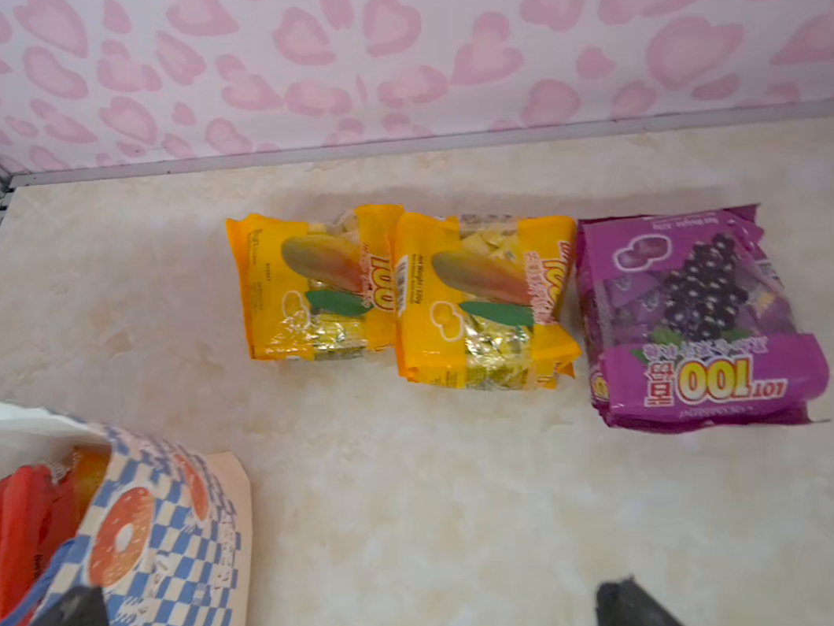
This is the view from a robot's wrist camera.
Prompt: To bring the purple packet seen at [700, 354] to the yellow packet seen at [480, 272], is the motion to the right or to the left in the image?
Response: Left

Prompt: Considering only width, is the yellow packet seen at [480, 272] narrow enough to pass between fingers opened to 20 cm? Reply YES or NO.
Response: YES

